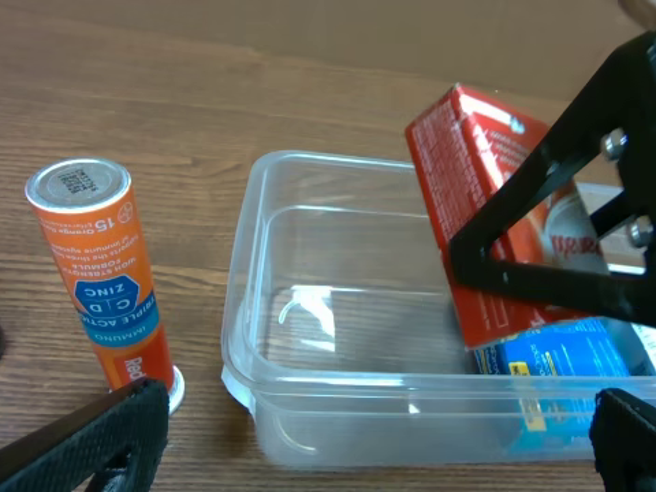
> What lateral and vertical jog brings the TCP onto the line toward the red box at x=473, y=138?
right 1.3 in, up 1.5 in
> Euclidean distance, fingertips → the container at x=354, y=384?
~2.4 in
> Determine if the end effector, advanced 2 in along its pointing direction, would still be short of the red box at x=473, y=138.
yep
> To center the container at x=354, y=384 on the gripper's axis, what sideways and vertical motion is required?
left 0.3 in, down 1.5 in
